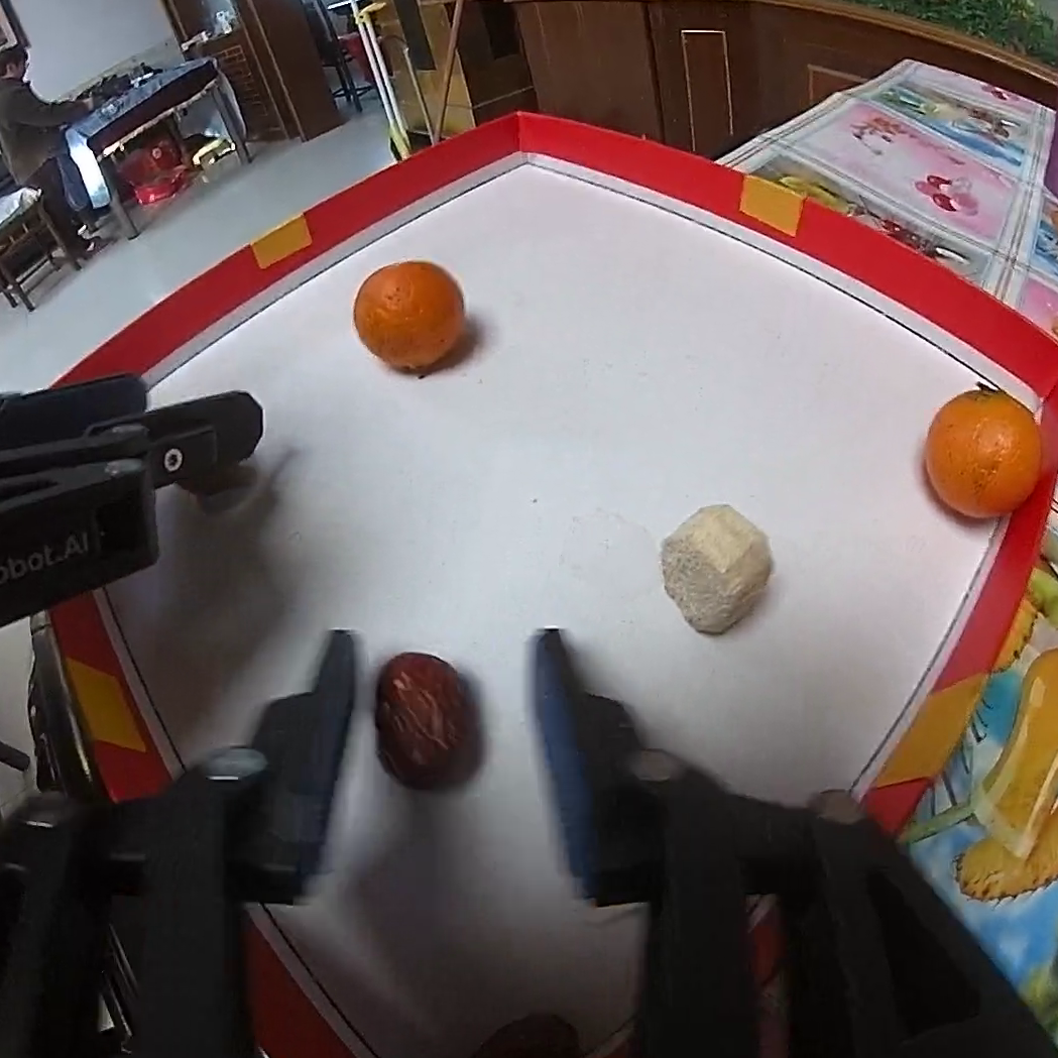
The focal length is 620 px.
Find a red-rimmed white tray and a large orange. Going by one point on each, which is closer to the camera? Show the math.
Red-rimmed white tray: at (650, 165), depth ≈ 22.2 cm
Large orange: at (408, 313), depth ≈ 17.2 cm
Depths: 17.2 < 22.2
Closer to the camera: large orange
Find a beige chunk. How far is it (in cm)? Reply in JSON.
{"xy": [716, 569], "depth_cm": 11.2}
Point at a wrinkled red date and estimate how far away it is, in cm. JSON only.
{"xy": [425, 732], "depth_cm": 11.3}
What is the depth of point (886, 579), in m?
0.121
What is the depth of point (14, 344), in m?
2.486
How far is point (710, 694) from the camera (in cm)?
11.7
